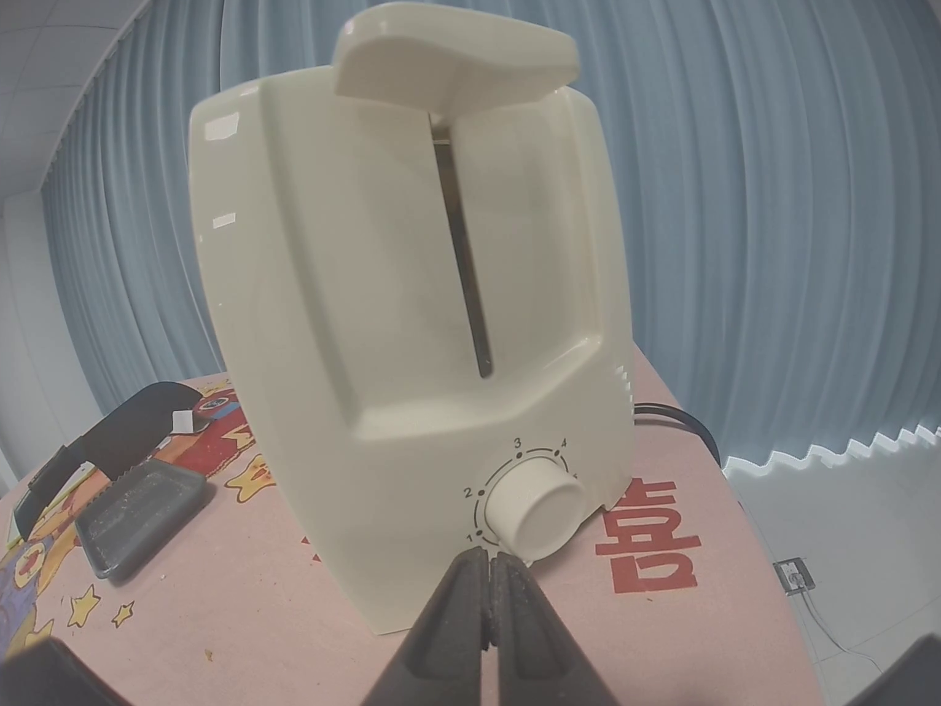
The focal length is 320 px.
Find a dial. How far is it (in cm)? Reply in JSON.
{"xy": [531, 506], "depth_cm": 8.1}
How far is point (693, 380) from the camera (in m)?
0.930
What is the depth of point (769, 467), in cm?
98.4
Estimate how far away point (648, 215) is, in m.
0.745
